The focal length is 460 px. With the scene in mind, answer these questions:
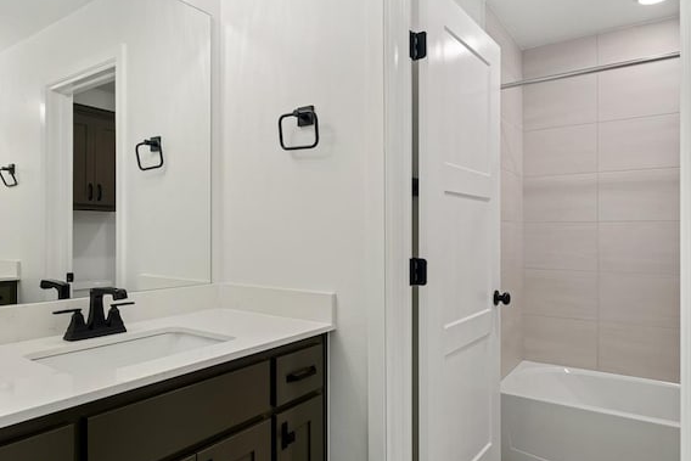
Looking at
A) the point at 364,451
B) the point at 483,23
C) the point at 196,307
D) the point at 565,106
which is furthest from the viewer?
the point at 565,106

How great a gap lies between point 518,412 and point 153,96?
2.38 meters

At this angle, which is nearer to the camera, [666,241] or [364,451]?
[364,451]

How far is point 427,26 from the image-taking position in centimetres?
157

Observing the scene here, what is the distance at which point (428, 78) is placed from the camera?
1575 mm

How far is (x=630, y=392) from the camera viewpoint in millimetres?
2766

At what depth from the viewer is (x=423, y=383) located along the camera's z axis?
1.60 meters

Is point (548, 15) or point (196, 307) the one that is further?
point (548, 15)

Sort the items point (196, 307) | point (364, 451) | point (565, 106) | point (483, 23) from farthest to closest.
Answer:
point (565, 106) → point (483, 23) → point (196, 307) → point (364, 451)

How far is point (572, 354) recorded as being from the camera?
3037 millimetres

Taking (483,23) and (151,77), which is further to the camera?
(483,23)

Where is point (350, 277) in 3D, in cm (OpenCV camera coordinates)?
(2, 16, 158)

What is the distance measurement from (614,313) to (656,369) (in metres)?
0.38

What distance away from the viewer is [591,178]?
9.71ft

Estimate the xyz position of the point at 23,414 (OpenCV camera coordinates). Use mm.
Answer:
(-598, 341, 860)

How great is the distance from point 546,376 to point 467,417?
1396 millimetres

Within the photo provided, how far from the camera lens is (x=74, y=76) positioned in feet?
4.98

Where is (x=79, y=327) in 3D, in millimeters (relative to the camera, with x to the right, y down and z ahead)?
(-800, 293, 1390)

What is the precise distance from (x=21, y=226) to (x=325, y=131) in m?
1.01

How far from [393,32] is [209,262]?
1.16 metres

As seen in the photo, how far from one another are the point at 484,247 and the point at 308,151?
0.89 meters

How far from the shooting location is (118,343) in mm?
1446

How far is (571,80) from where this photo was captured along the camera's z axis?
9.88 feet
